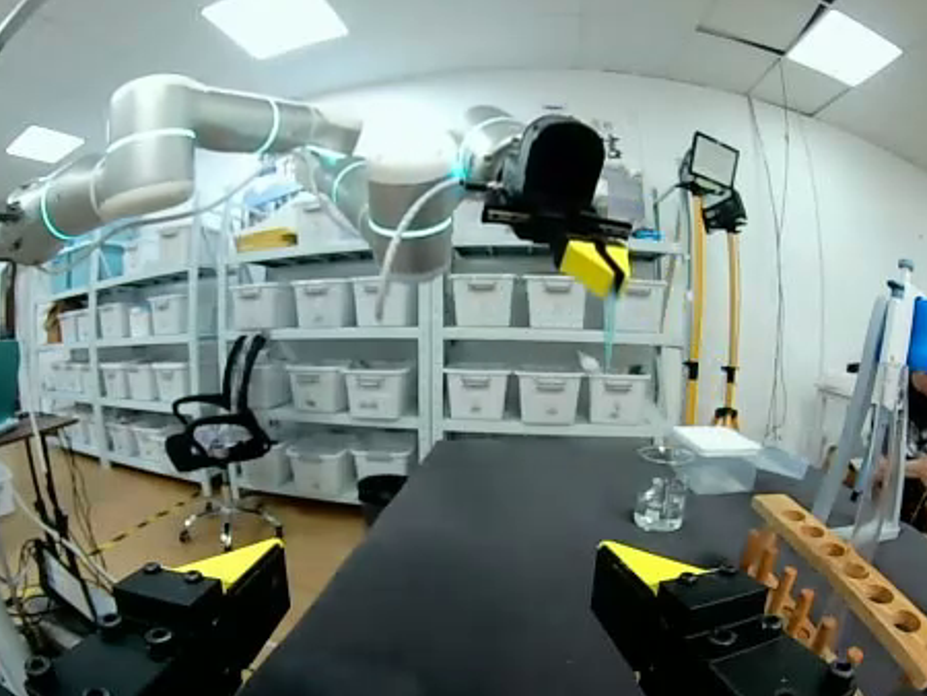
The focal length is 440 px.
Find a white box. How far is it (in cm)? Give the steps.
Pixel: (555, 299)
Endpoints: (528, 301), (584, 301)
Size in the image = 584 - 528 = 56 px
Actual size ≈ 24.7 cm
Depth = focal length × actual size / size in the image = 440 × 24.7 / 56 = 194.1 cm
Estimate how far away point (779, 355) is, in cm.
202.3
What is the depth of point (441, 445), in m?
0.784
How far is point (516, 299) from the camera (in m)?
1.934
